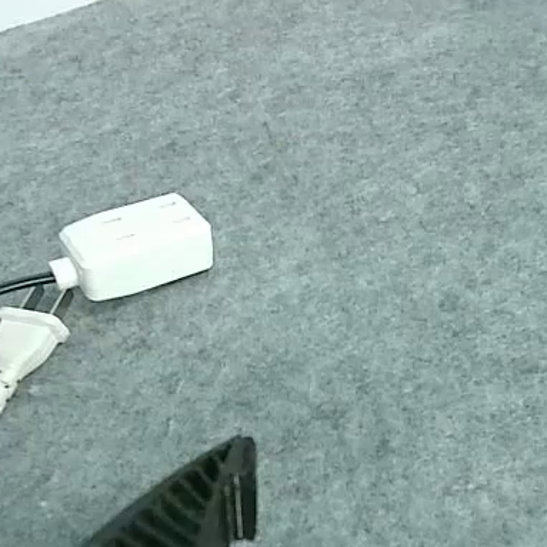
Input: What's the grasp width for the socket block in mm? A rough figure will do.
Output: 30 mm
Input: How long is the socket block, measured along its longest visible side in mm? A rough figure will do.
Output: 55 mm
Input: Give the depth of the plug relative to the camera. Measure in mm. A rough figure will do.
Output: 222 mm
Input: Give the 3D distance separating the plug at (20, 346) and the socket block at (137, 244). Measure in mm. A rough figure will do.
Output: 53 mm
